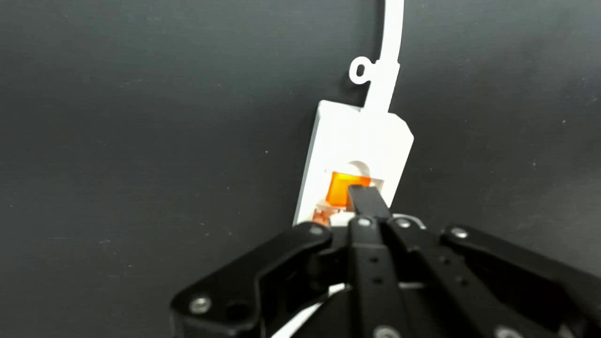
How far does the camera sit from the spot at pixel (49,72)? Roughly is fine. Write numbers in words. Answer: eight inches
how far away is the spot at pixel (492,125) from the camera in this shot
Roughly is fine. Write numbers in words. Answer: eight inches
From the camera's point of view, is the spot at pixel (357,182) more than 20 inches away? True or false? Answer: false
What is the distance between the spot at pixel (339,149) and the spot at pixel (404,56), measured point to point? Roughly is fine. Write numbers in words. Answer: three inches
How far away from the viewer does the spot at pixel (468,32) sit? Roughly is fine. Write numbers in words. Answer: seven inches
Check which of the spot at pixel (68,100) and the spot at pixel (339,149) is farther from the camera. Answer: the spot at pixel (68,100)
